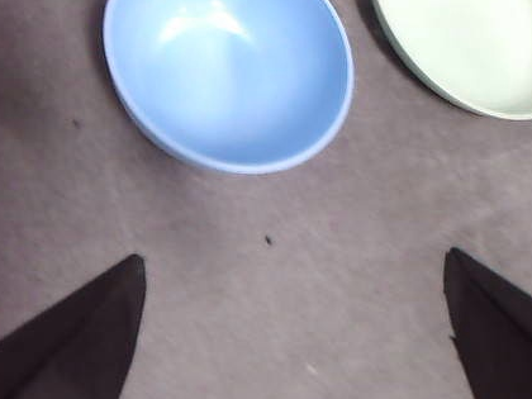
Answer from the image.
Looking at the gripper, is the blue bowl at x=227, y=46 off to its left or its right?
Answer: left
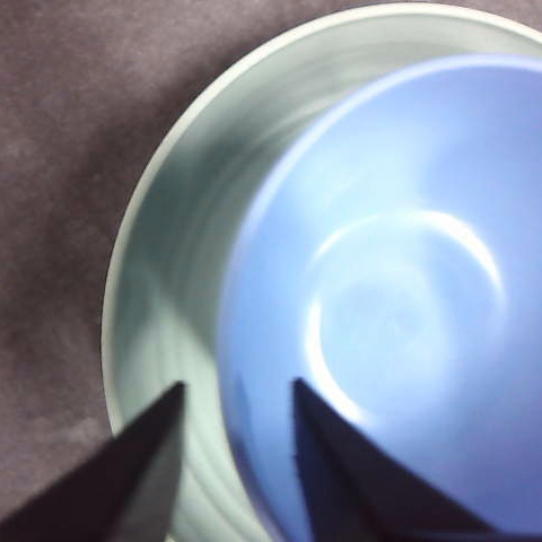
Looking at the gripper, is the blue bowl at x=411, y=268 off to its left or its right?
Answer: right
